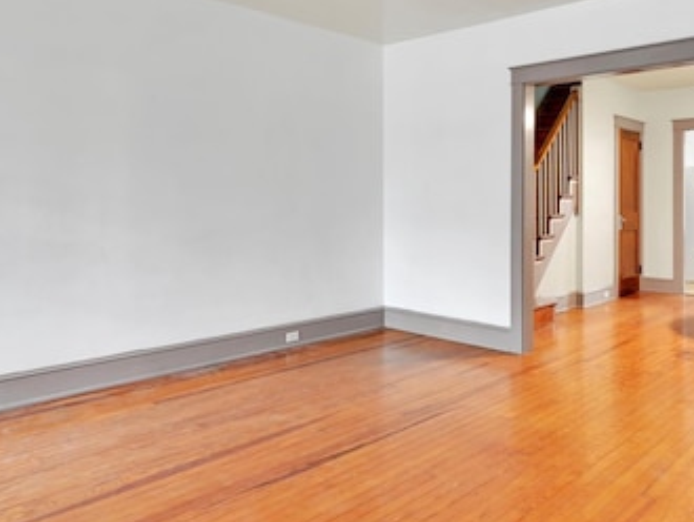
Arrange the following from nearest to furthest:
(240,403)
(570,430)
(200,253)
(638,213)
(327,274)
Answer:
(570,430) → (240,403) → (200,253) → (327,274) → (638,213)

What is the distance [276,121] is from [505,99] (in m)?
2.06

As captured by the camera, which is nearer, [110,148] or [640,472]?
[640,472]

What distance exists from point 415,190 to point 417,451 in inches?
125

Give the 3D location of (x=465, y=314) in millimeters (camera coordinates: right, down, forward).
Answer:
(1132, 480, 5545)

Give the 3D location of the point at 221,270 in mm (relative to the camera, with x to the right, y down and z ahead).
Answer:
(-1010, 49, 5038)

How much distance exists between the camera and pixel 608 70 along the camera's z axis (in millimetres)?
4342

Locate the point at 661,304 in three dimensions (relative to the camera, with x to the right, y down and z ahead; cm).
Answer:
(400, 53, 724)

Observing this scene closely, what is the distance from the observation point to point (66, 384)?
4313 millimetres

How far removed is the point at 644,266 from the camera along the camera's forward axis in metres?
8.14

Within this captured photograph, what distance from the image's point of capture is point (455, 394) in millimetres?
4173

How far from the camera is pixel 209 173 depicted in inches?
192

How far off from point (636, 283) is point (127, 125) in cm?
687

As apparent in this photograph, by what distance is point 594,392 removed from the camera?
4.10 m

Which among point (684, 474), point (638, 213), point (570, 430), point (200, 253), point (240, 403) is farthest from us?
point (638, 213)

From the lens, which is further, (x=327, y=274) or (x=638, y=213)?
(x=638, y=213)

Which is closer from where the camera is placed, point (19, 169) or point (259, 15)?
point (19, 169)

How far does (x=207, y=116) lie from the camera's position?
189 inches

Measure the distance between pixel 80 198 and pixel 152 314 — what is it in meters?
1.01

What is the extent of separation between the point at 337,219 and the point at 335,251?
0.31 m

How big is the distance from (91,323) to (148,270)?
1.70 ft

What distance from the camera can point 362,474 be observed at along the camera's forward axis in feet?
10.0

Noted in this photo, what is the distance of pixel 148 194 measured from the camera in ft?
14.9
